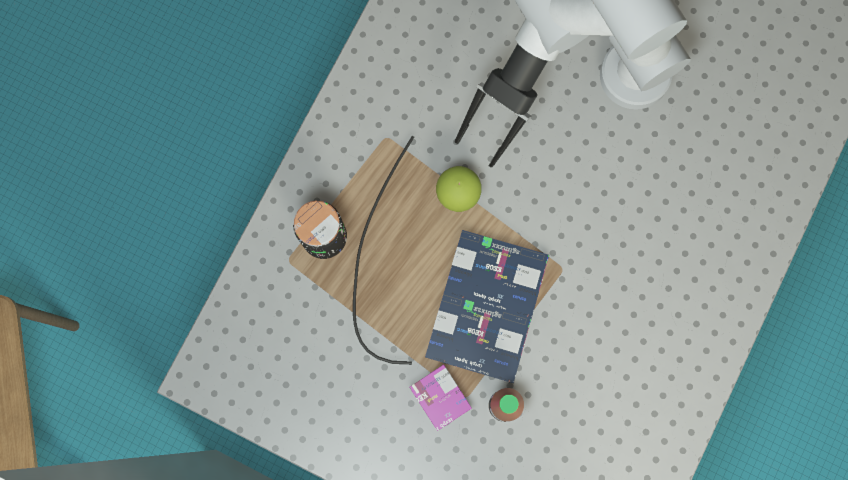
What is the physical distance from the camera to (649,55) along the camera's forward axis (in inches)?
67.93

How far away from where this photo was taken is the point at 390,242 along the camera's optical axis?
1.95 metres

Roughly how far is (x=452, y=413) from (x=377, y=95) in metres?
0.58

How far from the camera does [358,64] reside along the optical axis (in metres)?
2.01

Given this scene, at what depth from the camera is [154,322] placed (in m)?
2.84

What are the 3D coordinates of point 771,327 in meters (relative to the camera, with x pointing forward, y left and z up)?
(2.818, -0.887, -0.223)

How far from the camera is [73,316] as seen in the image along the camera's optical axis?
2.84 meters

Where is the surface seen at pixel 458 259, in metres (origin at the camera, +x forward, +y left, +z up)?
(1.932, -0.060, -0.034)

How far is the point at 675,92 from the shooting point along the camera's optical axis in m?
1.99

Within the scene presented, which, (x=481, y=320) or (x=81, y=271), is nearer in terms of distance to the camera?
(x=481, y=320)

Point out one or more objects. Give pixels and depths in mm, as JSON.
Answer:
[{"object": "box", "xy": [440, 397], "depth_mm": 1875}]

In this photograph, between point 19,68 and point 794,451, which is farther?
point 19,68

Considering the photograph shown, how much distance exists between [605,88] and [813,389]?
1.23 m

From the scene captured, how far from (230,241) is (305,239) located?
3.607 ft

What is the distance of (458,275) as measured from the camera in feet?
6.32

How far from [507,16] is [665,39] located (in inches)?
19.23

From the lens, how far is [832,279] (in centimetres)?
283.7

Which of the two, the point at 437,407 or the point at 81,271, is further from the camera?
the point at 81,271
